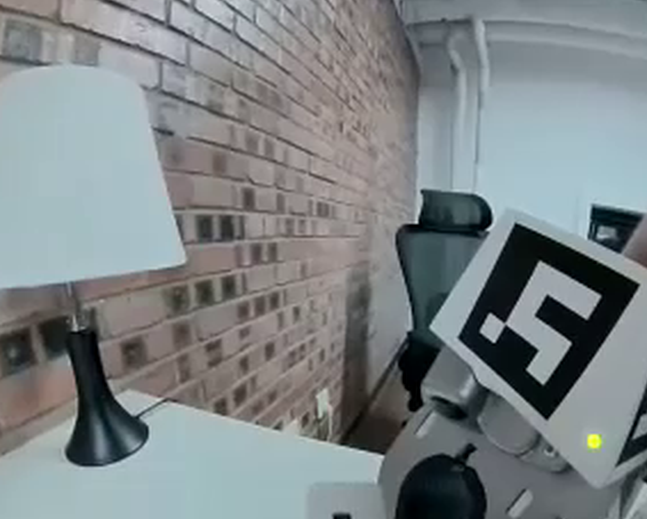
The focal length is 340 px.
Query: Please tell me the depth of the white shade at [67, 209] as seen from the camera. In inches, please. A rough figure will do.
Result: 9in
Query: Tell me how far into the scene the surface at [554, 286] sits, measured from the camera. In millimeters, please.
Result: 99mm
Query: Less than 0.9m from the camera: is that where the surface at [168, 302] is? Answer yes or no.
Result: Yes
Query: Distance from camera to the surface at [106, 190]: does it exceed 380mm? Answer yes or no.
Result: No
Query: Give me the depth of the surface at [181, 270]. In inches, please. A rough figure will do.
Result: 23in
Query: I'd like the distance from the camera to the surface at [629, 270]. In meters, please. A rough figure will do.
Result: 0.08m
